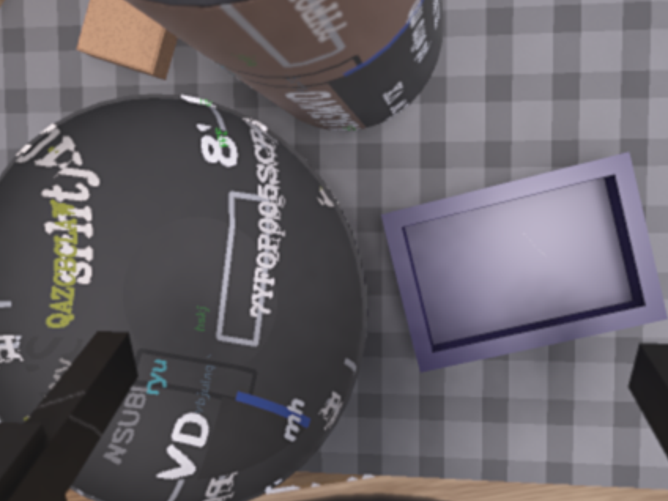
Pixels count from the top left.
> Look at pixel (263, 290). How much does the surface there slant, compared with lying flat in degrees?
around 0°
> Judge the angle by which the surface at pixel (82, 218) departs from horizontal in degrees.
around 30°
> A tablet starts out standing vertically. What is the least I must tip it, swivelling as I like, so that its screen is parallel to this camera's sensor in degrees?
around 78°
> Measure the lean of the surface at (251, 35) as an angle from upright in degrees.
around 0°
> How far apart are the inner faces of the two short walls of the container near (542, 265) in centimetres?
around 6.6 cm
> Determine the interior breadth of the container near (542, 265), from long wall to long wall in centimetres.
around 4.1 cm
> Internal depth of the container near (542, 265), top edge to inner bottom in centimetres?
around 1.4 cm
